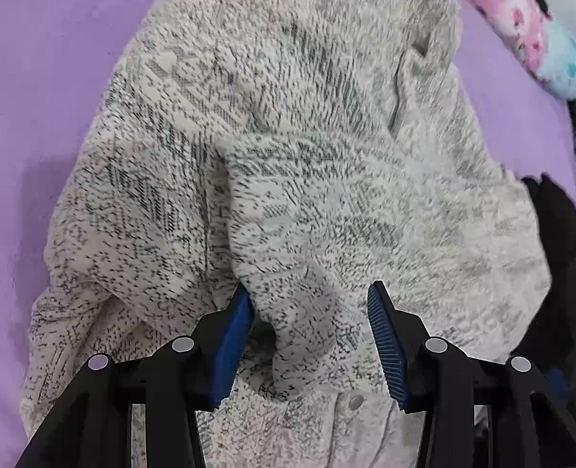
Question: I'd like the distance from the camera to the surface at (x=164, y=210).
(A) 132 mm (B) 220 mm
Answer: A

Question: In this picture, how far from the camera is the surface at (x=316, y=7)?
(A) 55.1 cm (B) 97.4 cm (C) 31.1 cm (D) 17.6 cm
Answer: D

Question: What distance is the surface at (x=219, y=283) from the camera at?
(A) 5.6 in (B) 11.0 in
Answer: A

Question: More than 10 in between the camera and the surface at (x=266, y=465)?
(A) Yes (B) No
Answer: B

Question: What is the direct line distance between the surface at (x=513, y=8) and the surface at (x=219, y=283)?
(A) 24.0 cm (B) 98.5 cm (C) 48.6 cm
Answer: B

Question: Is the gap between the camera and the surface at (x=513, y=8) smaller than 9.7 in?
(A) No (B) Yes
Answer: A

